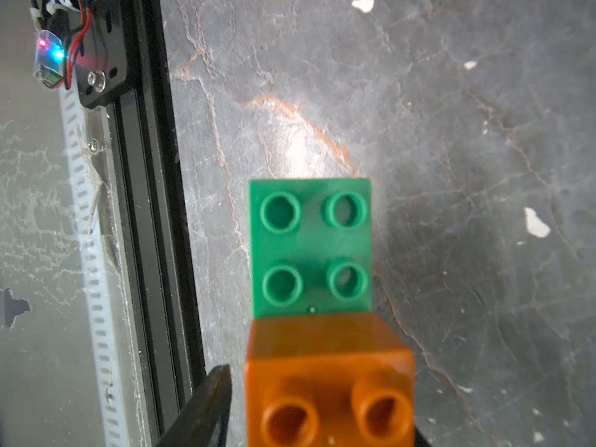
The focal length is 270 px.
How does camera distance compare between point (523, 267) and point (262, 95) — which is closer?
point (523, 267)

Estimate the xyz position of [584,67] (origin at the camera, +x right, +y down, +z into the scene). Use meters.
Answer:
(0.101, -0.051, 0.097)

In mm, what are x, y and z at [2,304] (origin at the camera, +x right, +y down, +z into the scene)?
(-395, 100, 340)

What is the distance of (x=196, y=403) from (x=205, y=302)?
0.115 metres

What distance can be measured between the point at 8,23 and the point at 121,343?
1.155 feet

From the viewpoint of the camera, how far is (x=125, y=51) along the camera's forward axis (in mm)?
190

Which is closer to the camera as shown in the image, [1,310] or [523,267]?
[523,267]

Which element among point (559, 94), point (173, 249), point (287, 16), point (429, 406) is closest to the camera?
point (559, 94)

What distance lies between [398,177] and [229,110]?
109 mm

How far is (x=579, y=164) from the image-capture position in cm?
9.9

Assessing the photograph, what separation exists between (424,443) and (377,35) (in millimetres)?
144

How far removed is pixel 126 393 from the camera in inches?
8.77

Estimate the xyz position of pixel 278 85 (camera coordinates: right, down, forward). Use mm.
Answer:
(-11, -72, 149)

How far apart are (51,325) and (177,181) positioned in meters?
0.237

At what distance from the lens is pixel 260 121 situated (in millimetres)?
156

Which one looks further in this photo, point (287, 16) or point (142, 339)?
point (142, 339)

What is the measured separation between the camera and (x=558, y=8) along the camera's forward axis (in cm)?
9.9

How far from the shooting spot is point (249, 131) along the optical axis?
160mm

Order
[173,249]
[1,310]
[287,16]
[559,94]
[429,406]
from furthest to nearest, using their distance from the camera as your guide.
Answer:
[1,310] → [173,249] → [287,16] → [429,406] → [559,94]

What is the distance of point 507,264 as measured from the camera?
0.109 meters

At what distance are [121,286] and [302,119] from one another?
0.640 ft

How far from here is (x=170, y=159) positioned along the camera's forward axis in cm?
19.6

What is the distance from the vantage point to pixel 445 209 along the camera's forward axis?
117 millimetres
